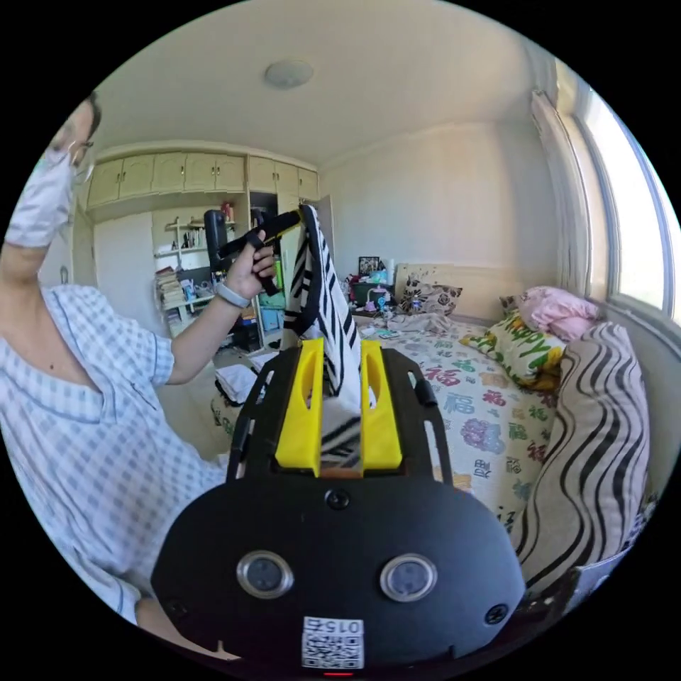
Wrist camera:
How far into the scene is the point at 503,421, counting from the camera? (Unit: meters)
0.58 m or so.
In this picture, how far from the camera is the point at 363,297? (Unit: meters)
Close to 2.28 m.
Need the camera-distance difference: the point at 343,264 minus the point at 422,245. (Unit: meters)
Something like 0.79 m.
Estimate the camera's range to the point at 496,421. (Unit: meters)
Roughly 0.58 m.
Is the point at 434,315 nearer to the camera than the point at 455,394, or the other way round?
It's the point at 455,394.
